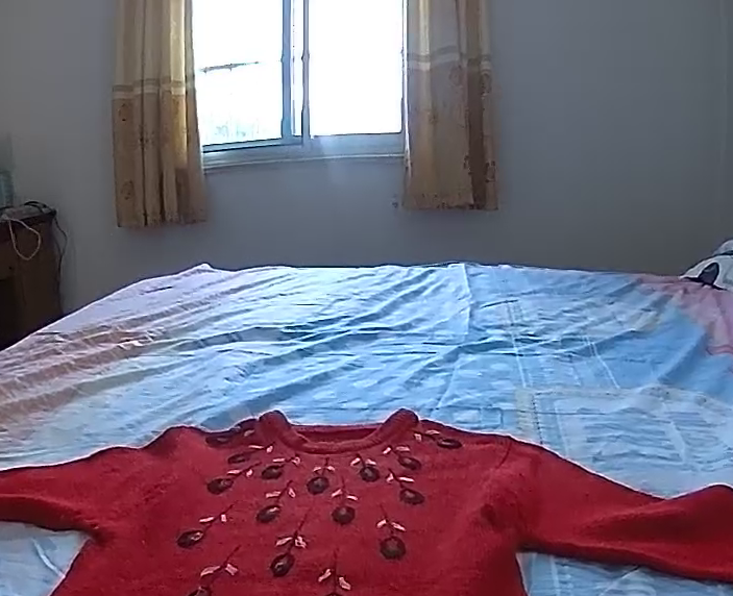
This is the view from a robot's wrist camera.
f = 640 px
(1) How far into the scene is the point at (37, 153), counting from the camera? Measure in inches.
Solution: Close to 103.5 inches.
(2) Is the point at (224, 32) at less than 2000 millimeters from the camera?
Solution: No.
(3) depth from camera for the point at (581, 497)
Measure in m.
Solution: Depth: 0.511 meters.
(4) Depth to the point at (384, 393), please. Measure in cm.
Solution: Close to 77.4 centimeters.
